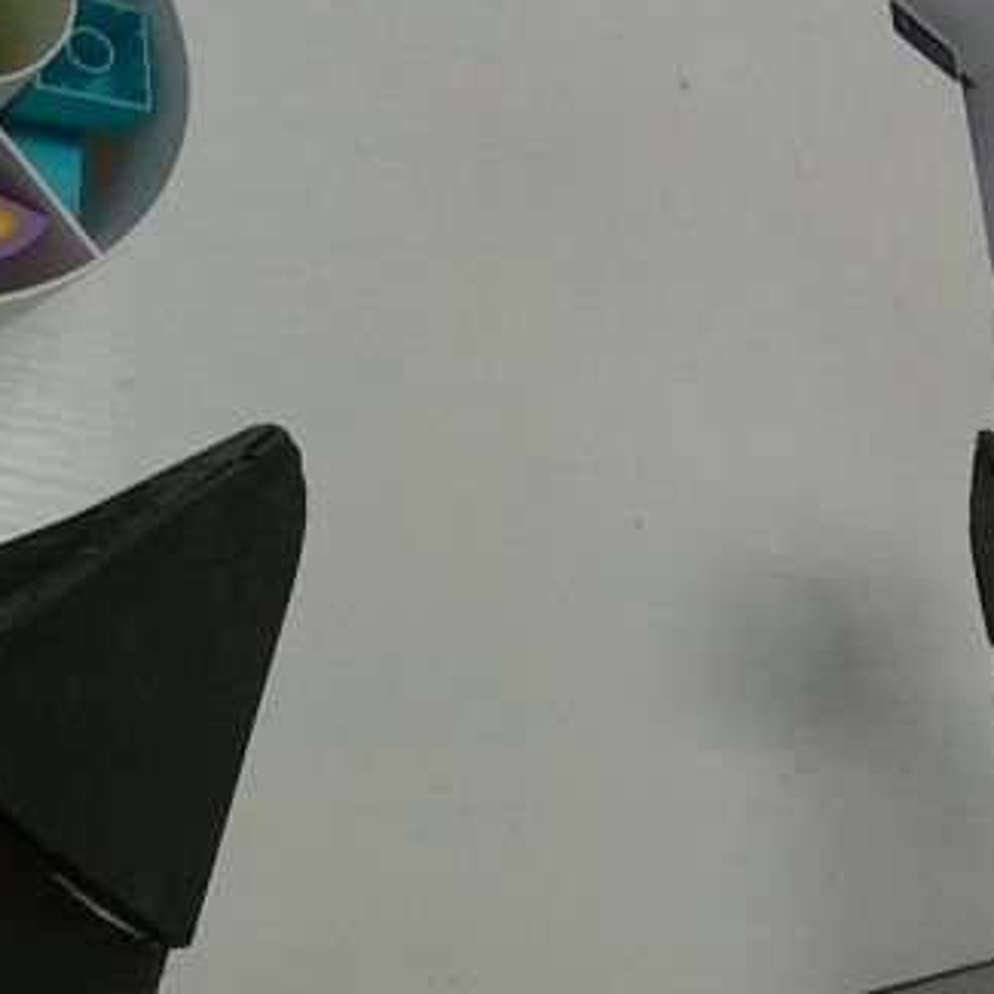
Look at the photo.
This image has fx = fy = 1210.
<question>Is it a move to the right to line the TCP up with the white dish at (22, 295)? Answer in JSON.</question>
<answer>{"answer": false}</answer>
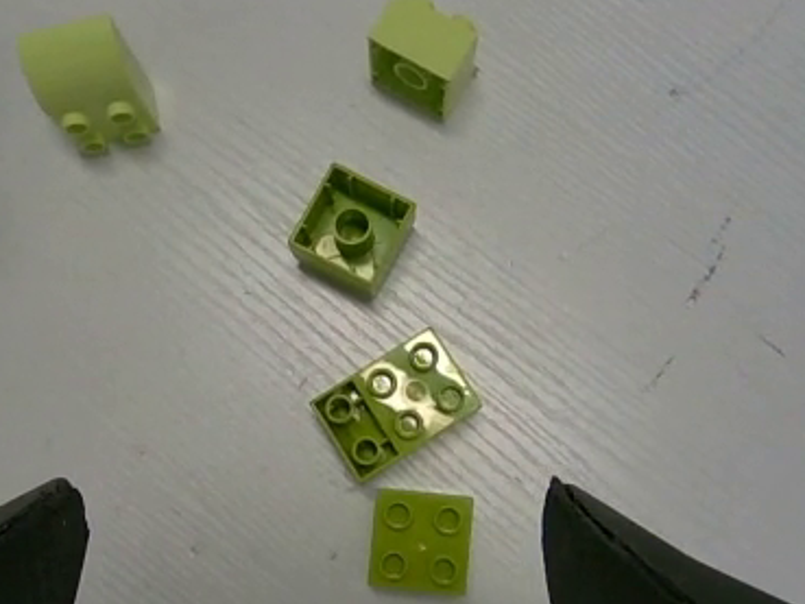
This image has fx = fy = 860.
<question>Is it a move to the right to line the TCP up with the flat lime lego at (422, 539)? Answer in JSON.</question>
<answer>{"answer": true}</answer>
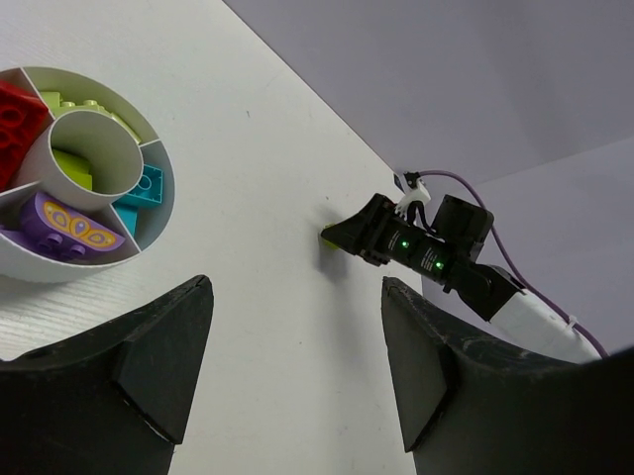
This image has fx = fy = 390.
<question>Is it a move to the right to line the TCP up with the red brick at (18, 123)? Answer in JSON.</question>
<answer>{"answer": false}</answer>
